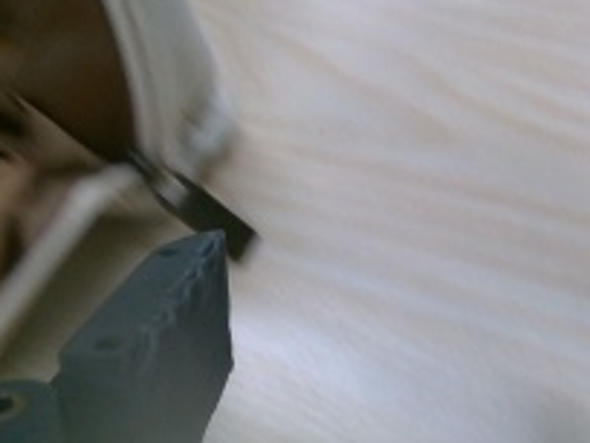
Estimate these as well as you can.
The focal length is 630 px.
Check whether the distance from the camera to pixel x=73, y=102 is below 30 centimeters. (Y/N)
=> Y.
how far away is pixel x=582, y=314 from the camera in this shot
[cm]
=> 13.9
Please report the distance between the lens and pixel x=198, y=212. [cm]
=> 16.1
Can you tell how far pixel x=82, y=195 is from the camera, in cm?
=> 13.9
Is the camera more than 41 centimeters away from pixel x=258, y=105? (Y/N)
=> N.
